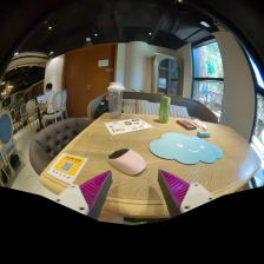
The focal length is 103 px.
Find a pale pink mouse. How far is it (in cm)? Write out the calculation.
Position in the image: (127, 160)
Edge pixels: (121, 172), (133, 151)
Size in pixels = √((133 - 121)² + (172 - 151)²) = 24 px
Actual size ≈ 6.1 cm
Distance = focal length × actual size / size in pixels = 103 × 6.1 / 24 = 26.2 cm
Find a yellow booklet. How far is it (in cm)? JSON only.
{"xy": [67, 167], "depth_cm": 22.8}
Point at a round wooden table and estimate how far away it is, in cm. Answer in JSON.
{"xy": [142, 177], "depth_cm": 22.5}
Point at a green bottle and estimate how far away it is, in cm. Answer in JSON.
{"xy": [163, 110], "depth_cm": 55.2}
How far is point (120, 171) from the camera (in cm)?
24.0
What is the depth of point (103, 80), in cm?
278.0
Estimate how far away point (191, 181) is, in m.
0.202
